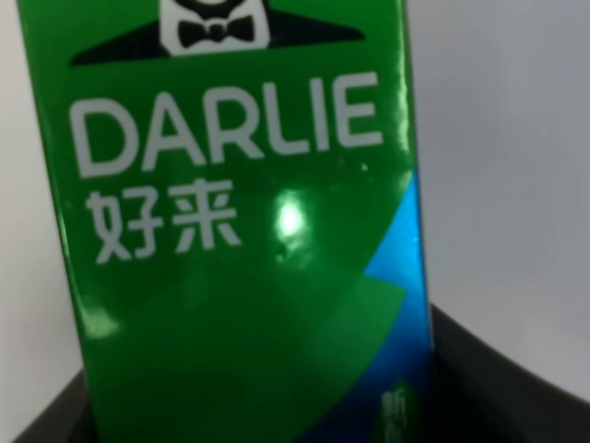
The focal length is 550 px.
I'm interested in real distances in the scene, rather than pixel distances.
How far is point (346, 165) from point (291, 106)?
0.012m

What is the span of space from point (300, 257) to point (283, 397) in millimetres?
22

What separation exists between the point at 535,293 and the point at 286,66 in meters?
0.195

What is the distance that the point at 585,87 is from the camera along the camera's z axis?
20.9cm

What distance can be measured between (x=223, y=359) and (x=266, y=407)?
0.010 metres

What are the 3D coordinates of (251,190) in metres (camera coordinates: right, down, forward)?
(-0.006, -0.005, 0.083)

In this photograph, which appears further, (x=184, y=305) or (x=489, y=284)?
(x=489, y=284)

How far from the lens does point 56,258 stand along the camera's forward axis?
24.1cm

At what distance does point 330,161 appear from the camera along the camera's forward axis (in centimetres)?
8.5

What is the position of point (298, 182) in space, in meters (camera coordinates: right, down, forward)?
(0.001, -0.007, 0.084)

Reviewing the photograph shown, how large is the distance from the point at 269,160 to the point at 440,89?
0.602 ft

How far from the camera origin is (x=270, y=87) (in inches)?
3.24

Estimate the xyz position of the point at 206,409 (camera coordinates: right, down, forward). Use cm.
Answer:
(-1.3, 2.8, 8.5)

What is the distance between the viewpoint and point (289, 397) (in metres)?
0.087

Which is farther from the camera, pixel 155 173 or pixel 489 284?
pixel 489 284

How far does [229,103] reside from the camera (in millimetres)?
82

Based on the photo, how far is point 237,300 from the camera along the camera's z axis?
85mm

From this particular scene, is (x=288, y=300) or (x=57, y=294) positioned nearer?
(x=288, y=300)

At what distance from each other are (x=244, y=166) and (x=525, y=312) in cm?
19.9

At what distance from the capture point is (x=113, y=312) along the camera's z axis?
3.26 inches

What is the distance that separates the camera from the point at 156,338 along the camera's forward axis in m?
0.084
